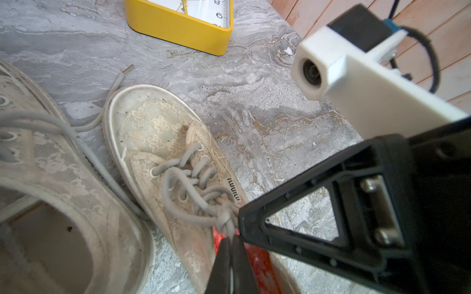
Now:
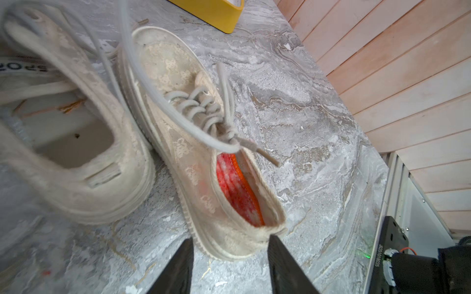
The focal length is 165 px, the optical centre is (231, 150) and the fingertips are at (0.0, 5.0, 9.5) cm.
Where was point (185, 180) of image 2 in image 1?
[187, 265]
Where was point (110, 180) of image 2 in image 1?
out of view
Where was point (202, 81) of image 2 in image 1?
[195, 134]
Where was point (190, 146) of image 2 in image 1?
[187, 224]
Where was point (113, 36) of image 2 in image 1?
[98, 94]
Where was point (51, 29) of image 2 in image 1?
[26, 134]
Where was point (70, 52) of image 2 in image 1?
[46, 148]
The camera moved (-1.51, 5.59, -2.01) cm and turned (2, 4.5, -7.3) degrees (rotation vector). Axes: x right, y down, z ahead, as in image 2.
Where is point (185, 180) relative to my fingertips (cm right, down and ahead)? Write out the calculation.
Same point in image 1: (187, 265)
Lens distortion: small
With the camera's turn undone = (187, 265) rotated by (-2, -4.5, 7.3) degrees = (156, 269)
Disparity in y = 269 − 180 = 89 px
Pixels from centre = 269 − 150 = 119 px
Depth = (focal length × move down − pixels from centre × move ahead) ÷ disparity = (165 × 5.59 − 119 × (-2.01)) ÷ 89 = (922.35 − (-239.19)) ÷ 89 = 1161.54 ÷ 89 = 13.1 cm
Right of the camera = (x − centre x) × depth ÷ focal length = (185 − 231) × 13.1 ÷ 165 = -3.7 cm
Down from the camera = (y − centre y) × depth ÷ focal length = (180 − 150) × 13.1 ÷ 165 = 2.4 cm
From the fingertips = (right, down, depth) − fingertips = (-3.7, 2.4, 13.1) − (0.0, 5.0, 9.5) = (-3.7, -2.6, 3.6) cm
Between the fingers? no
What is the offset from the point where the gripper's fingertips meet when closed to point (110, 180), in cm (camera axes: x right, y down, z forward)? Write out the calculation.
Same point in image 1: out of view, so can't triangulate
Estimated depth ≈ 9.1 cm
Right of the camera = (x − centre x) × depth ÷ focal length = (110 − 231) × 9.1 ÷ 165 = -6.7 cm
Down from the camera = (y − centre y) × depth ÷ focal length = (180 − 150) × 9.1 ÷ 165 = 1.7 cm
From the fingertips = (right, down, depth) − fingertips = (-6.7, 1.7, 9.1) − (0.0, 5.0, 9.5) = (-6.7, -3.3, -0.4) cm
Between the fingers? no
